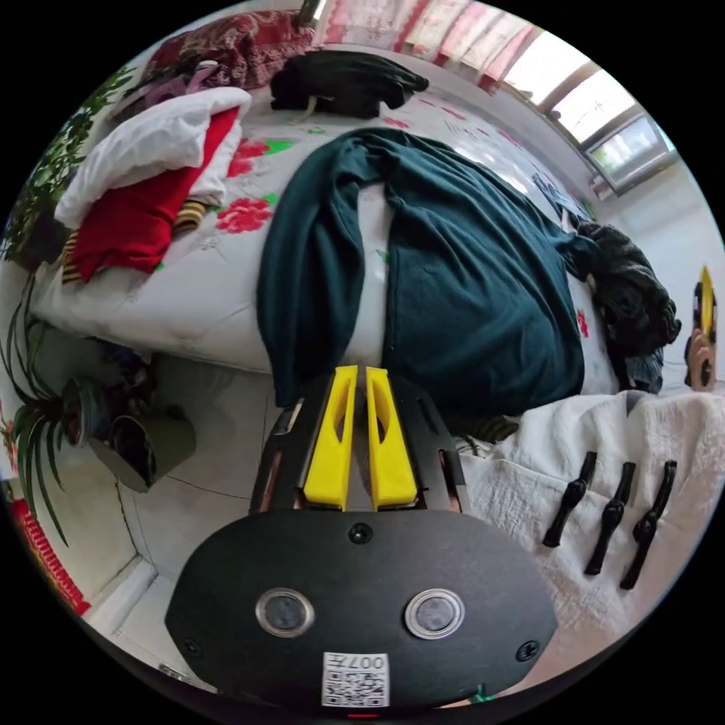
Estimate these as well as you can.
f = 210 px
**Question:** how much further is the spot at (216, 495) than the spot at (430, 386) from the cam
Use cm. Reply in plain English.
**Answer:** My estimate is 60.5cm.

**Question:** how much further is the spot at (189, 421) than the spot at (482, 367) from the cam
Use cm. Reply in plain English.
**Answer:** My estimate is 63.3cm.

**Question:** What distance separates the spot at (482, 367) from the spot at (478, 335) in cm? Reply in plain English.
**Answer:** I'd say 4.6cm.

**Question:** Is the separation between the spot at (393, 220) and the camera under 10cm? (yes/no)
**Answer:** No.

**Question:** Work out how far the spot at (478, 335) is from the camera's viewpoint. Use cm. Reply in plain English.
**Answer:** 27.7cm, roughly.

